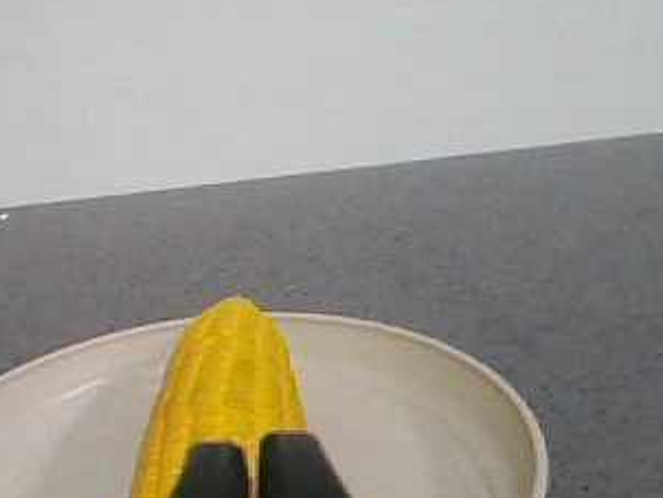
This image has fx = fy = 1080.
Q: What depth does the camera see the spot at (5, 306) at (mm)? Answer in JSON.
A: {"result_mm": 490}
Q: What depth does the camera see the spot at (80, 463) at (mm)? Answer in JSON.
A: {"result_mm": 342}
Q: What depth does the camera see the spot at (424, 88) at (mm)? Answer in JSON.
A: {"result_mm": 680}
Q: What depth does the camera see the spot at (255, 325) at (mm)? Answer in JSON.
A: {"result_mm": 358}
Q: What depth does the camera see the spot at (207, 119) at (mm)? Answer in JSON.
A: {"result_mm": 671}
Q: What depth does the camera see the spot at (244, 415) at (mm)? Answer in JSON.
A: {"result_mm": 300}
